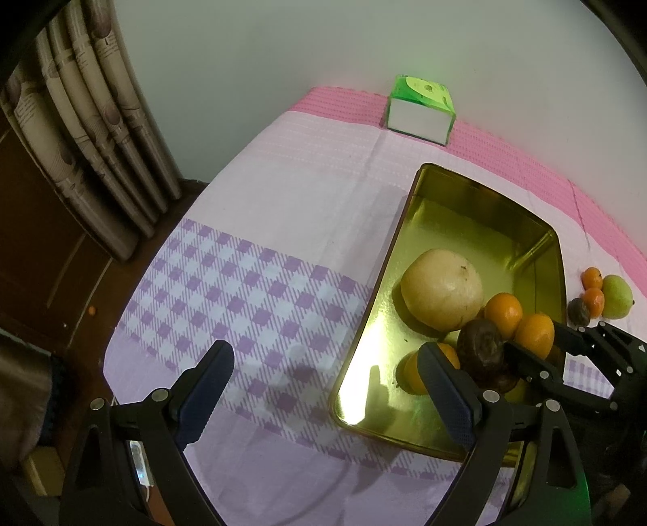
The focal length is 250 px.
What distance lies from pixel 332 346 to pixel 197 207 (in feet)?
0.671

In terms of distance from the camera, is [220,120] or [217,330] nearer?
[217,330]

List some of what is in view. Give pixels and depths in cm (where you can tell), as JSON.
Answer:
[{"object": "dark brown fruit", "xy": [483, 344], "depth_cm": 13.8}, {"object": "green tissue box", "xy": [420, 109], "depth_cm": 26.6}, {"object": "checked cloth", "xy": [251, 291], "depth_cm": 20.1}, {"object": "large pale pear", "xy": [442, 289], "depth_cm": 15.3}, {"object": "gold tray", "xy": [375, 316]}]

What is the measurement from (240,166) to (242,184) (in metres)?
0.035

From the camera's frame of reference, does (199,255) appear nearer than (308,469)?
No

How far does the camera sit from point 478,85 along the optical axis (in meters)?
0.271

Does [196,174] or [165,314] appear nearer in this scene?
[165,314]

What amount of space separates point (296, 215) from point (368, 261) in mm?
82

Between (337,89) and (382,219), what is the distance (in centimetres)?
33.8

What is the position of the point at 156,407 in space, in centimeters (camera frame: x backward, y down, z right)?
(-5.8, 4.3, -5.4)

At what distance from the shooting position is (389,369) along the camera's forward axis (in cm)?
17.3

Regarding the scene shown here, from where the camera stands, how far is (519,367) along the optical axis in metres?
0.125

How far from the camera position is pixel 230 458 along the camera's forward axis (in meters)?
0.141

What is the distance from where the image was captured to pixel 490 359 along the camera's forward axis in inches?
5.25

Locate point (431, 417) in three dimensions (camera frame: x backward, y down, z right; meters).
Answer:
(-0.154, 0.110, 0.081)

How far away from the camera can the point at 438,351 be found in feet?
0.315

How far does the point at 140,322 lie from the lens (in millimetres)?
185

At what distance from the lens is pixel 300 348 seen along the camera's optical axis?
0.592 ft
